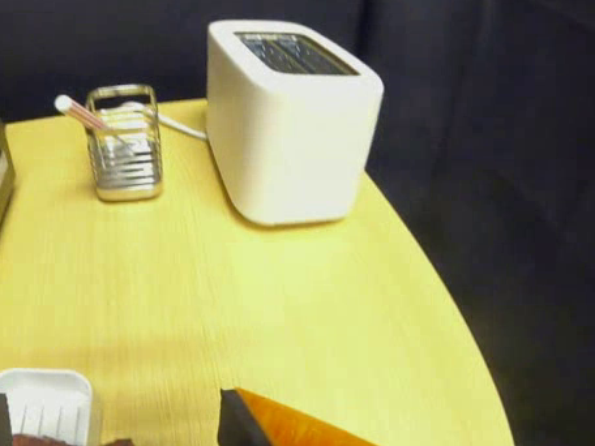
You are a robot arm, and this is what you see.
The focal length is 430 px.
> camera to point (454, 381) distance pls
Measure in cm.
32
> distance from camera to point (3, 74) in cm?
56
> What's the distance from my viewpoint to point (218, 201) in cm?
45
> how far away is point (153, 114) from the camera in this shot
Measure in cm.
44
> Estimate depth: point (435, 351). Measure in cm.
34
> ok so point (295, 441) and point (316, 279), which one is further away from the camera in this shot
point (316, 279)
